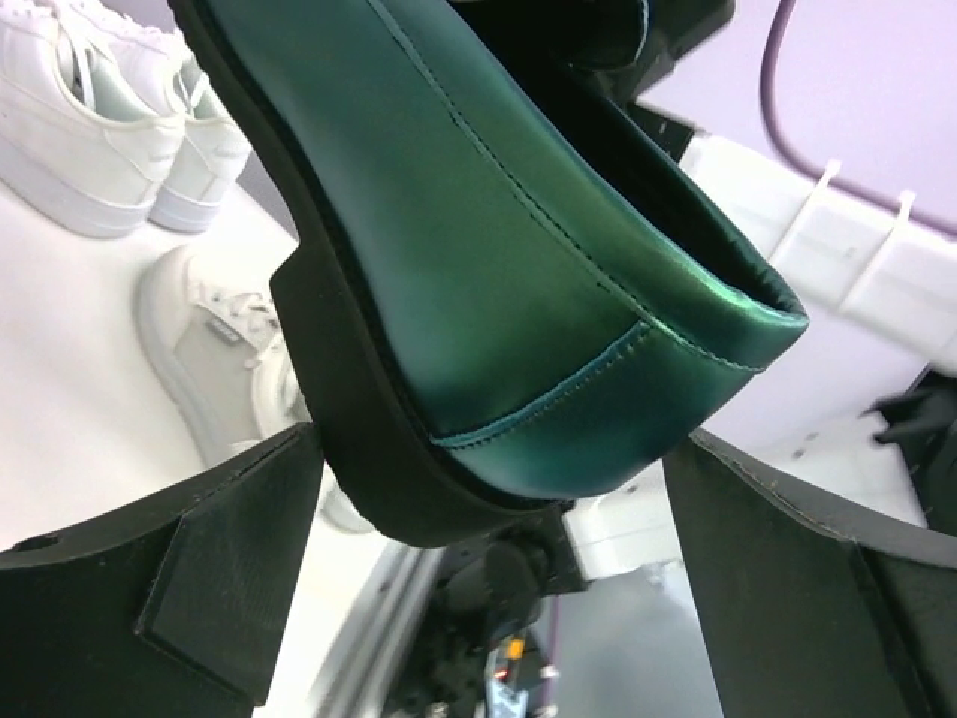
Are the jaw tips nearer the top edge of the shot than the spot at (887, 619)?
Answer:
yep
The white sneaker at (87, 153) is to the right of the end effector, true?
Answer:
nope
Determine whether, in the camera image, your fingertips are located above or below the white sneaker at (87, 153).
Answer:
below
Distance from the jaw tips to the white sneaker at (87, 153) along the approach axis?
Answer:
about 0.29 m
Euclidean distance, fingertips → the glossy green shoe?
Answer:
about 0.05 m
